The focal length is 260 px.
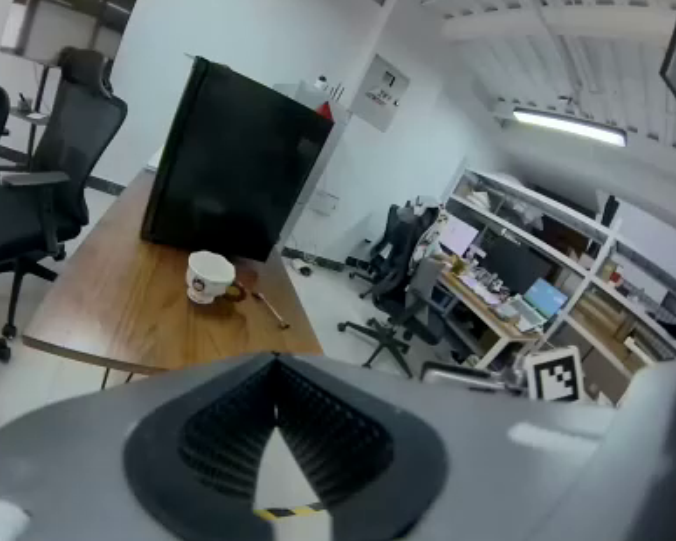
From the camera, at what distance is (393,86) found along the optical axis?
7.119 ft

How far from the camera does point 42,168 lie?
658mm

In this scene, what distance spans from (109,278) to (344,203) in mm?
2381

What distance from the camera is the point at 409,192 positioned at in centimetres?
299.4

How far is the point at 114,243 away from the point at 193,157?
28.9 centimetres

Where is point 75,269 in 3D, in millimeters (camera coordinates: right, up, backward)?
(-503, -19, -360)

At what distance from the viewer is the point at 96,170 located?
4.929 feet

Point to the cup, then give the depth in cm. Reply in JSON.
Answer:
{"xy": [212, 280], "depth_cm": 47.9}

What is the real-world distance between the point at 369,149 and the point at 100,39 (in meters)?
2.371

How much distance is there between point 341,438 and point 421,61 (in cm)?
307.5

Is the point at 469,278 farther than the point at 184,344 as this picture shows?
Yes

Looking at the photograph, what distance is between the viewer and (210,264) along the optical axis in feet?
1.777

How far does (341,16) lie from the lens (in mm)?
1736

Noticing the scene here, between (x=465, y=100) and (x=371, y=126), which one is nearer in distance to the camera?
(x=371, y=126)

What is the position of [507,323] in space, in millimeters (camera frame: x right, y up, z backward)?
(1222, -402, -1852)

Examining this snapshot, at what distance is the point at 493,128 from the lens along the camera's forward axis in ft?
10.628

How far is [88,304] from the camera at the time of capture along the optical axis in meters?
0.336

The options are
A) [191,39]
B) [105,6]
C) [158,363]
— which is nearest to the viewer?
[158,363]
